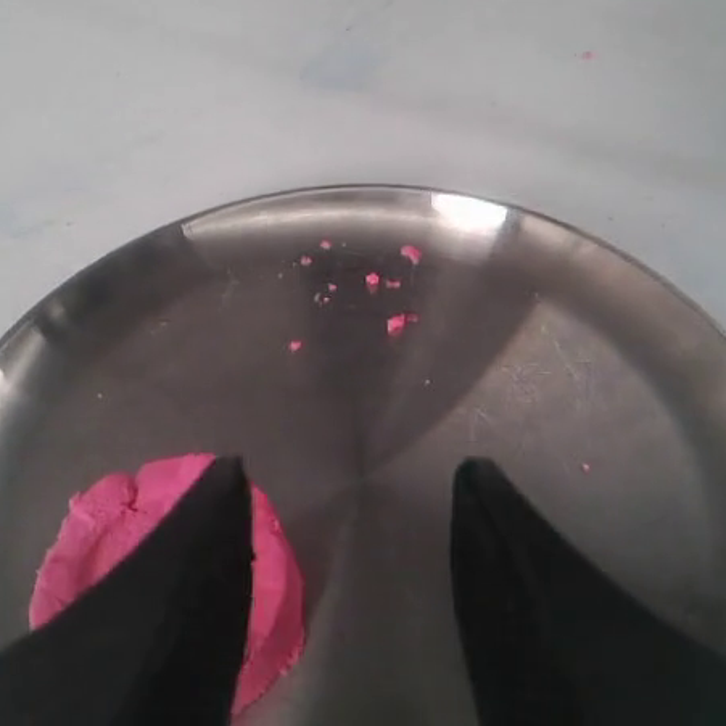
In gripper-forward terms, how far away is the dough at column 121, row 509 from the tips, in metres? About 0.082 metres.
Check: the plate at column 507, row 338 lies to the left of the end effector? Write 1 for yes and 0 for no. 0
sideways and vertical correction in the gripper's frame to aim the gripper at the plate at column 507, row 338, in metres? Move the gripper 0.058 metres right and 0.040 metres down.
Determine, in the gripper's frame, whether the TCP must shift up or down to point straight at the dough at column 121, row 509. In the gripper's own frame, pointing straight at the dough at column 121, row 509 requires the gripper to move down.
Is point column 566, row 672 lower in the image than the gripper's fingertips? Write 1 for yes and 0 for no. 1.
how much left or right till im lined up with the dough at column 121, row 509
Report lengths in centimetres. 6.2 centimetres left, more or less.
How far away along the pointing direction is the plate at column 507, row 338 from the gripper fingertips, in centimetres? 16.4 centimetres along the approach axis.
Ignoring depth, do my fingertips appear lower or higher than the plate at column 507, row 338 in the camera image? The fingertips are lower in the camera image.
